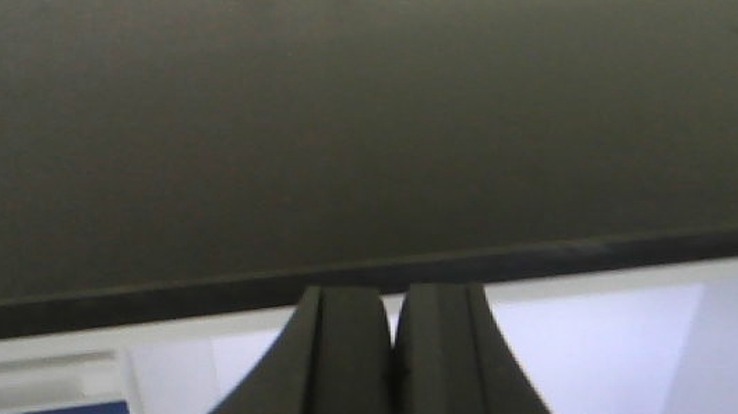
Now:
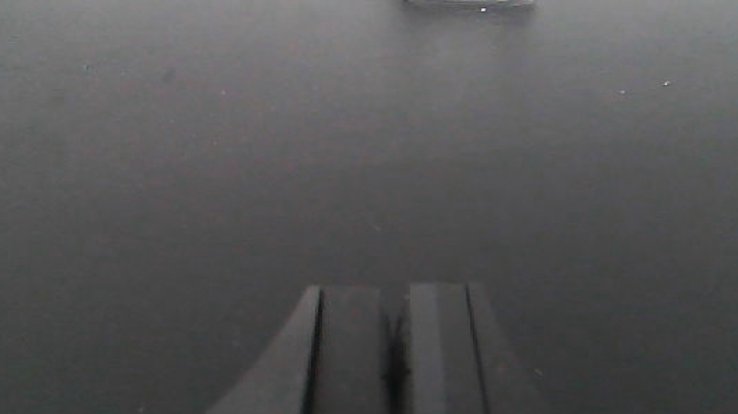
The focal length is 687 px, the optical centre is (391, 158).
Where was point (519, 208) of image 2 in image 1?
[318, 69]
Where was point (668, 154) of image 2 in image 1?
[430, 34]
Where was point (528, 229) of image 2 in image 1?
[322, 79]
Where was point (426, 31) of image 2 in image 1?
out of view
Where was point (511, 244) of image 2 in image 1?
[309, 87]
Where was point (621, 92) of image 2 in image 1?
[406, 2]
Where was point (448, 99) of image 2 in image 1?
[274, 12]
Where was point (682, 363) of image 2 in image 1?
[409, 132]
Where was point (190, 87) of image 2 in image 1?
[63, 15]
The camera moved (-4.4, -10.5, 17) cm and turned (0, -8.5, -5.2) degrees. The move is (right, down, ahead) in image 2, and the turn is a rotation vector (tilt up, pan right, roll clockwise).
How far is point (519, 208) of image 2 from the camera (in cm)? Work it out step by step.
In image 1: (318, 69)
Lens distortion: small
Without the rotation = (318, 69) rotated by (0, 8.5, 5.2) degrees = (428, 68)
Parallax in y = 68 - 208 = -140 px
Pixels from centre = 68 - 158 = -90 px
Depth = (focal length * move down - pixels from centre * move ahead) / parallax = (687 * (-10.5) - (-90) * 17) / (-140) = (-7213.5 - (-1530)) / (-140) = -5683.5 / (-140) = 40.6 cm
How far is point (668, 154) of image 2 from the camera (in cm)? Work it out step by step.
In image 1: (430, 34)
Lens distortion: small
Without the rotation = (430, 34) rotated by (0, 8.5, 5.2) degrees = (545, 40)
Parallax in x = 545 - 668 = -123 px
Pixels from centre = 545 - 391 = 154 px
Depth = (focal length * move right - pixels from centre * move ahead) / parallax = (687 * (-4.4) - 154 * 17) / (-123) = (-3022.8 - 2618) / (-123) = -5640.8 / (-123) = 45.9 cm
